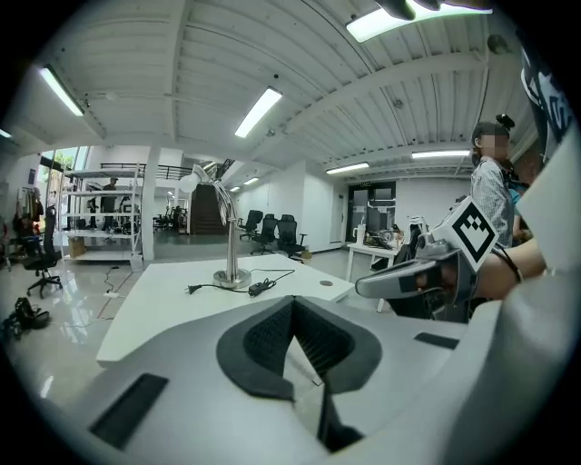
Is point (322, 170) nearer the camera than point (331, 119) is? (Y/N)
N
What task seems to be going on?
Someone seems to be using a hand-held gripper to work with a lamp on a table.
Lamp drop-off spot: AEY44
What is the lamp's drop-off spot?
The lamp's drop-off spot is AEY44.
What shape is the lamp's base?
Round and flat
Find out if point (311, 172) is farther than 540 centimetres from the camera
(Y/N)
N
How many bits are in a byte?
Eight bits
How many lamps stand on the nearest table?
There is one lamp on the nearest table.
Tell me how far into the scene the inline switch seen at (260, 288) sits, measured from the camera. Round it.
Roughly 42 centimetres
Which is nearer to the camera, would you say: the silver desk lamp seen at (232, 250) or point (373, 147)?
The silver desk lamp seen at (232, 250)
